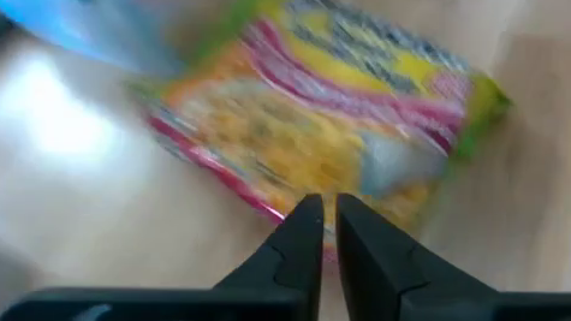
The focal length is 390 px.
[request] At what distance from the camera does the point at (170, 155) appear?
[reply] 20.6 centimeters
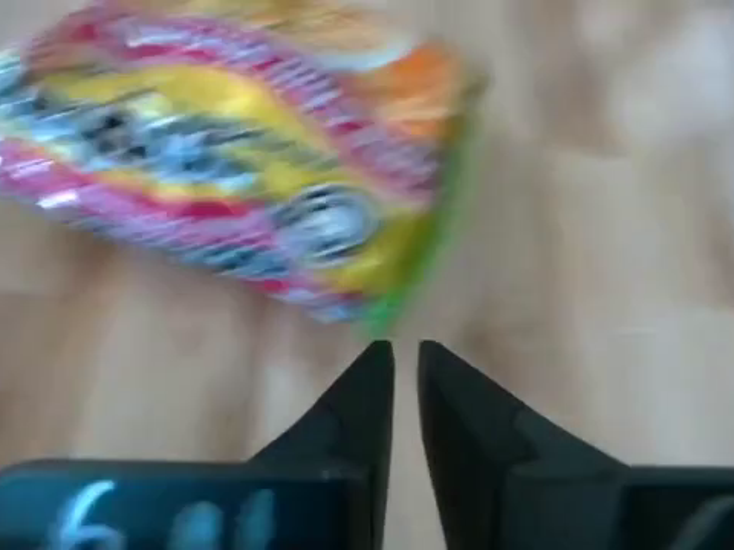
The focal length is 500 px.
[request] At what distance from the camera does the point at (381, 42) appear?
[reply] 14.7 centimeters
